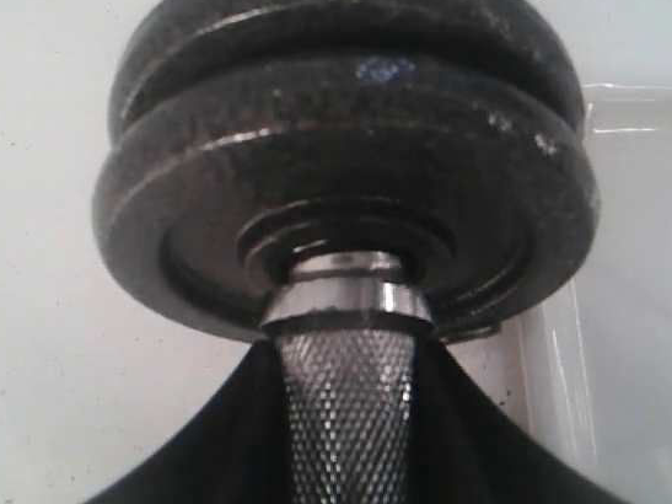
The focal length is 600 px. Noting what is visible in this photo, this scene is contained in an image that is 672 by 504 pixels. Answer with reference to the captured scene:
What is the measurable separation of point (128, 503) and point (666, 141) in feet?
0.611

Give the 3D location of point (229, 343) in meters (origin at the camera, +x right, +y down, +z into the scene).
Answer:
(-0.029, 0.025, 0.168)

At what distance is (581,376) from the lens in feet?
0.537

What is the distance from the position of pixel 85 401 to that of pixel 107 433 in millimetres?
11

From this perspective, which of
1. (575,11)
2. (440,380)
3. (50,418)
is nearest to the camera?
(440,380)

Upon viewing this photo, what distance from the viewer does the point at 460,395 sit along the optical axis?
88 mm

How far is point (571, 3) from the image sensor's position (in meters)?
0.208

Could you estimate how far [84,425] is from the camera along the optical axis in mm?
161

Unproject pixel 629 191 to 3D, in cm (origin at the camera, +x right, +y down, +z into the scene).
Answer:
(8.9, -1.9, 18.4)

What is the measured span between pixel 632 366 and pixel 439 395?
100 mm

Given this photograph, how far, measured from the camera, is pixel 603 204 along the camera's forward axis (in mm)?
182

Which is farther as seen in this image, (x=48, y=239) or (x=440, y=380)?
(x=48, y=239)

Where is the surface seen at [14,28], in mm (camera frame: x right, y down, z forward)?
(-110, -76, 206)

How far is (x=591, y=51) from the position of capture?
7.92 inches

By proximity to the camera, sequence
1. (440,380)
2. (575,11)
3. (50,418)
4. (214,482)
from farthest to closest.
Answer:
(575,11) → (50,418) → (440,380) → (214,482)

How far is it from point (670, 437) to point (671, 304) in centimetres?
3.6

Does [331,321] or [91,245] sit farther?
[91,245]

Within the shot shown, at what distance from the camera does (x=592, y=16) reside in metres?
0.205

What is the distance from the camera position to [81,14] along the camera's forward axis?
20.8cm

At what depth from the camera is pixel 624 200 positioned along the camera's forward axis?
18.2 centimetres

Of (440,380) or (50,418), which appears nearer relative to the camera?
(440,380)

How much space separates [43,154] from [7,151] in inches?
0.43
